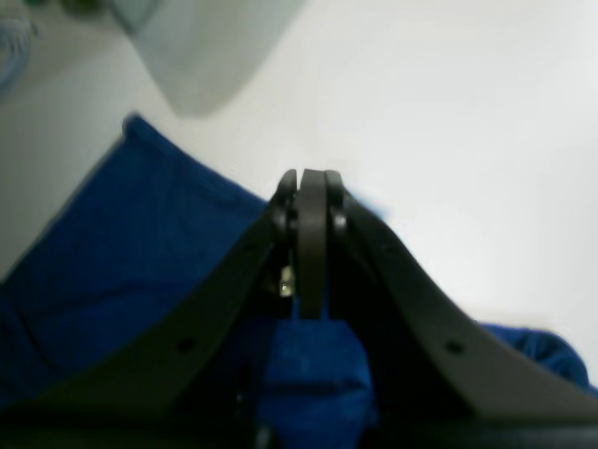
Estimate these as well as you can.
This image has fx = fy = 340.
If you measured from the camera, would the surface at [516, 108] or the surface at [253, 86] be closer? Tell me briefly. It's the surface at [516, 108].
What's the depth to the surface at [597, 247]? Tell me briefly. About 25.2 cm from the camera.
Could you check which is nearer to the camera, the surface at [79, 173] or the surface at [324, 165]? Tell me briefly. Closer: the surface at [324, 165]
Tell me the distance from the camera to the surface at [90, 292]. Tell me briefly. Roughly 33.1 cm from the viewpoint.
